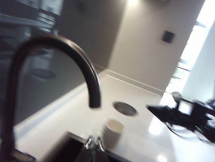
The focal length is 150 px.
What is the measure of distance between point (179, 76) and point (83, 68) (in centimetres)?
316.1

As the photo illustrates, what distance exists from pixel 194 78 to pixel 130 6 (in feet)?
7.398

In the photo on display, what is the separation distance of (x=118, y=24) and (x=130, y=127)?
0.977m

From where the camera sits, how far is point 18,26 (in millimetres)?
409

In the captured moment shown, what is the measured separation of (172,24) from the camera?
1.385 metres

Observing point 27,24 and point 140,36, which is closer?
point 27,24

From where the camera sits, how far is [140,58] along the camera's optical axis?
4.975 ft

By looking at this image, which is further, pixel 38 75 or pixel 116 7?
pixel 116 7

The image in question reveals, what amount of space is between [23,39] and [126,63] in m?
1.194

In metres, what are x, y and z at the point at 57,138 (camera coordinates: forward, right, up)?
(0.595, -0.204, -0.220)

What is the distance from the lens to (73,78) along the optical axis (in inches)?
34.17

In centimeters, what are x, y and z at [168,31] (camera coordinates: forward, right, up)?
(140.6, 53.6, 45.6)

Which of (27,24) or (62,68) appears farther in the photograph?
(62,68)

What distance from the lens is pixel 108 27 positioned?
115.7 cm

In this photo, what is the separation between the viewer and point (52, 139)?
578 millimetres

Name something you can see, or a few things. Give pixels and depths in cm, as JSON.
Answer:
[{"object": "faucet", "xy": [76, 54], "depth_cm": 26.3}, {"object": "round cover", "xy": [124, 108], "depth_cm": 103.2}, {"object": "mug", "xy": [112, 129], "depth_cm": 59.4}]

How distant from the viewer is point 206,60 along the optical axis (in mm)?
2879

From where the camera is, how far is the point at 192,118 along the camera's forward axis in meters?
0.596
